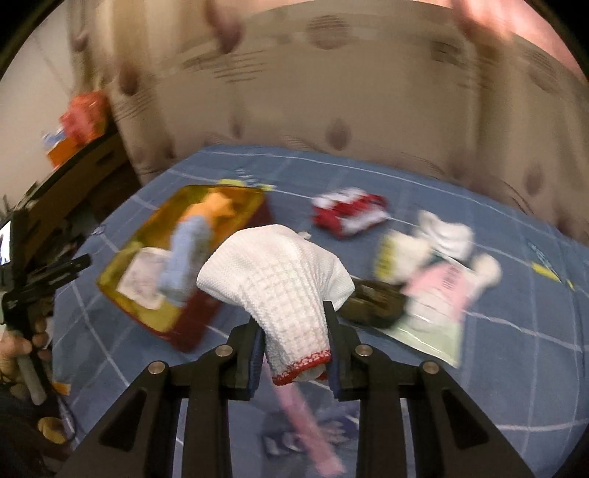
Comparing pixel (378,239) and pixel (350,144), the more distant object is pixel (350,144).
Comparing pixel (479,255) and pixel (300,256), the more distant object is pixel (479,255).
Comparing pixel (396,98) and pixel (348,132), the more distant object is pixel (348,132).
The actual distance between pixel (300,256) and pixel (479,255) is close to 292 millimeters.
